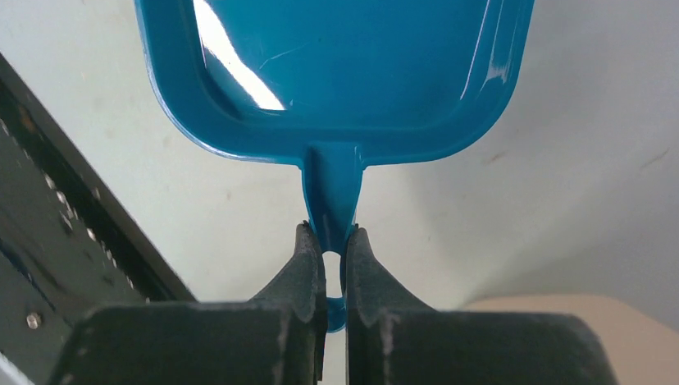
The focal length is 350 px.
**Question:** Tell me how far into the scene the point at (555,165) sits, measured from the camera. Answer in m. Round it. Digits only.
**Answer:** 0.29

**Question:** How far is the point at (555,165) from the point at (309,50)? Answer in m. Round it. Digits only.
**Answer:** 0.25

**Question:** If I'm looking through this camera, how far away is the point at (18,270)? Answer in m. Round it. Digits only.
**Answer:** 0.26

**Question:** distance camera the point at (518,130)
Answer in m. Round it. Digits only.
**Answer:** 0.28

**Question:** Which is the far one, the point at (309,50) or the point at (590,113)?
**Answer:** point at (590,113)

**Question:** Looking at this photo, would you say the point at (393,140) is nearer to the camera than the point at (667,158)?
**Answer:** yes

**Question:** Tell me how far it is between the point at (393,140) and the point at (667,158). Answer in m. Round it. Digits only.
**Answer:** 0.31

